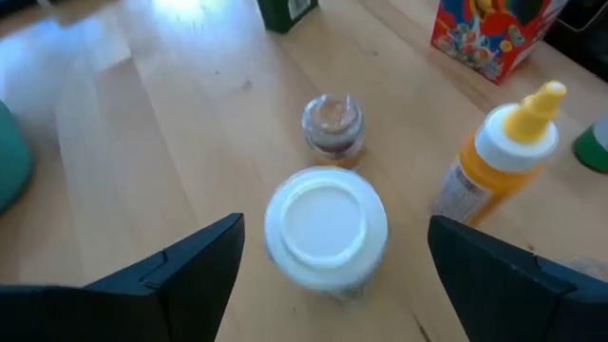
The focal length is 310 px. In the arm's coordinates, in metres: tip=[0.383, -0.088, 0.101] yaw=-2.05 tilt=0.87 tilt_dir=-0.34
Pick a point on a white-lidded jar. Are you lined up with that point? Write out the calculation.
White-lidded jar: pixel (326, 223)
Spot straight below the gripper: (335, 227)
Error right in the image ≈ -0.003 m
Error up in the image ≈ 0.002 m
Image right, in the arm's axes = (cos(yaw), sin(yaw)) = (cos(-2.05), sin(-2.05)) = (-0.461, -0.887)
Image up, in the arm's axes = (-sin(yaw), cos(yaw)) = (0.887, -0.461)
Move = error right × image right + error up × image up = -0.003 × (-0.461, -0.887) + 0.002 × (0.887, -0.461) = (0.003, 0.002) m
New position = tip + move = (0.383, -0.088) + (0.003, 0.002) = (0.386, -0.086) m
Length of the move = √(0.003² + 0.002²) = 0.004 m
Lined up (within 0.02 m)? 0.004 < 0.02, so yes
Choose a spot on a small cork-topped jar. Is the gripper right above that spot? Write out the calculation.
Small cork-topped jar: pixel (332, 117)
Spot straight below the gripper: (335, 227)
Error right in the image ≈ -0.001 m
Error up in the image ≈ 0.087 m
Image right, in the arm's axes = (cos(yaw), sin(yaw)) = (cos(-2.05), sin(-2.05)) = (-0.461, -0.887)
Image up, in the arm's axes = (-sin(yaw), cos(yaw)) = (0.887, -0.461)
Move = error right × image right + error up × image up = -0.001 × (-0.461, -0.887) + 0.087 × (0.887, -0.461) = (0.078, -0.039) m
New position = tip + move = (0.383, -0.088) + (0.078, -0.039) = (0.461, -0.127) m
Length of the move = √(0.078² + (-0.039)²) = 0.087 m
Lined up (within 0.02 m)? 0.087 ≥ 0.02, so no
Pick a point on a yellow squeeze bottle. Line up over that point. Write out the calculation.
Yellow squeeze bottle: pixel (505, 151)
Spot straight below the gripper: (335, 227)
Error right in the image ≈ 0.071 m
Error up in the image ≈ 0.033 m
Image right, in the arm's axes = (cos(yaw), sin(yaw)) = (cos(-2.05), sin(-2.05)) = (-0.461, -0.887)
Image up, in the arm's axes = (-sin(yaw), cos(yaw)) = (0.887, -0.461)
Move = error right × image right + error up × image up = 0.071 × (-0.461, -0.887) + 0.033 × (0.887, -0.461) = (-0.003, -0.078) m
New position = tip + move = (0.383, -0.088) + (-0.003, -0.078) = (0.380, -0.166) m
Length of the move = √((-0.003)² + (-0.078)²) = 0.078 m
Lined up to begin with (within 0.02 m)? 0.078 ≥ 0.02, so no
